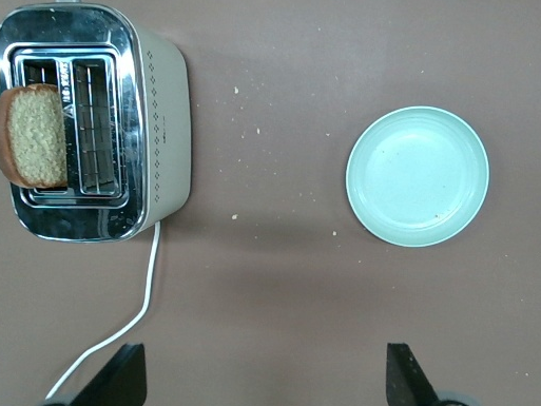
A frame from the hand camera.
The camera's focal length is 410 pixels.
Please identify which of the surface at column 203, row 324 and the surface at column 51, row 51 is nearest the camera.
surface at column 51, row 51
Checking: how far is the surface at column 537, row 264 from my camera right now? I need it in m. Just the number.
0.581
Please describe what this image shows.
The image shows a toaster with a slice of bread in one of its slots and a light turquoise plate on a brownish-grey surface scattered with crumbs, with two dark gripper fingers visible at the bottom edge.
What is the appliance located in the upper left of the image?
A toaster
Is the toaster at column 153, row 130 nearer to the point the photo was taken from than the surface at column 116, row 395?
No.
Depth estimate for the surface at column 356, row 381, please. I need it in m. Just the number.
0.644
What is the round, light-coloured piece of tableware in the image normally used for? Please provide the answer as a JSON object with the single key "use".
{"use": "serving or holding food"}
